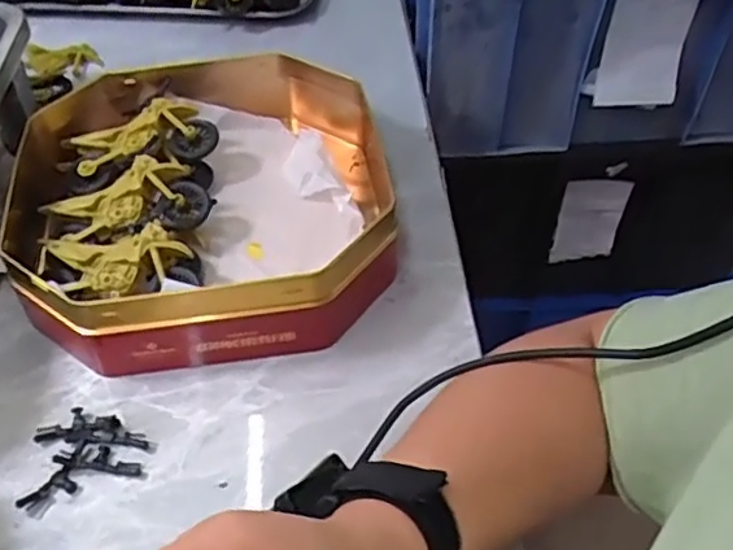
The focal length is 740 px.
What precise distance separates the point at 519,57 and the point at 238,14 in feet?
0.929

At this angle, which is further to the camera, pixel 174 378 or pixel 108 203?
pixel 108 203

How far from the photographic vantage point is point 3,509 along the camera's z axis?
15.74 inches

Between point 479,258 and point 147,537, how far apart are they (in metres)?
0.565

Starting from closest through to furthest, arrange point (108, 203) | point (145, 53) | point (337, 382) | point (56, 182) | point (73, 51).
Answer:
point (337, 382)
point (108, 203)
point (56, 182)
point (73, 51)
point (145, 53)

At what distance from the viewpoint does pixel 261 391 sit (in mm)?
455

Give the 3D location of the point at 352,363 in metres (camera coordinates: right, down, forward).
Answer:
(-0.009, 0.056, 0.468)

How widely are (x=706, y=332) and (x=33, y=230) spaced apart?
17.41 inches

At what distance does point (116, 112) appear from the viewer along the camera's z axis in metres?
0.587

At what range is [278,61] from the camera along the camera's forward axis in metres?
0.583

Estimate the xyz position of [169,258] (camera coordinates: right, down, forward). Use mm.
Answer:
(-133, -11, 493)

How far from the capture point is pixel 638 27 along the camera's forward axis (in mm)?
662

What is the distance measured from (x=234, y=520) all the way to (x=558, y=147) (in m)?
0.607

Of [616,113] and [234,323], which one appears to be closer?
[234,323]

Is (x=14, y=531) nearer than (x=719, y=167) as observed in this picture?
Yes

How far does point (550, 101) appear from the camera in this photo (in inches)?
27.92

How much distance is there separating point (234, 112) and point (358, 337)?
238 millimetres

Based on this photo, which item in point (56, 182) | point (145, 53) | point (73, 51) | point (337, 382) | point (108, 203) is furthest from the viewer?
point (145, 53)

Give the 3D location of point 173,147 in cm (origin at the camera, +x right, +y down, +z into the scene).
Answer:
(-14.8, -9.8, 56.1)

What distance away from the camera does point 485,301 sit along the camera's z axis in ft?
3.024

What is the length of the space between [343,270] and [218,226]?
14.7 cm

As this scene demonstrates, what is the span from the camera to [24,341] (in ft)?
1.582

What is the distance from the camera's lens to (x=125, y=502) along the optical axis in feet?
1.325
